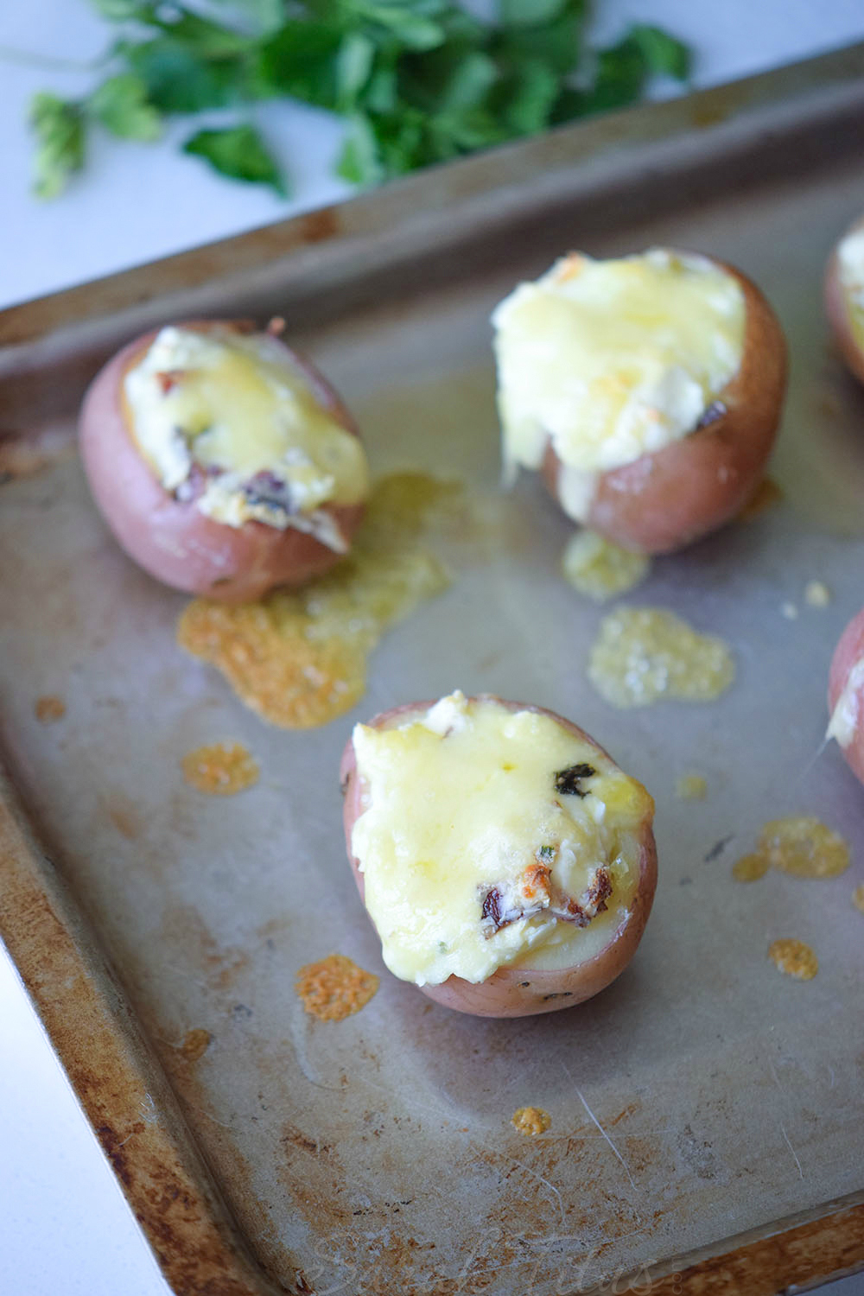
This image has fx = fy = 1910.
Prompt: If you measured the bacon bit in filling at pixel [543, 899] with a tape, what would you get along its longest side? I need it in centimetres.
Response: 2.0 centimetres

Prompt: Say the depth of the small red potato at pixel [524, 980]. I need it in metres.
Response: 0.305 metres

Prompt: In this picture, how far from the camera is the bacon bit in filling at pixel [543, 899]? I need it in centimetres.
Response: 29.8 centimetres

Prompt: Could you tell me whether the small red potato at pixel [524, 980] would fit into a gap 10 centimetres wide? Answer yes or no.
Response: yes

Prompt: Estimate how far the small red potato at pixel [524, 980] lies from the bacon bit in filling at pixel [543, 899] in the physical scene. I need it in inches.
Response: 0.6 inches

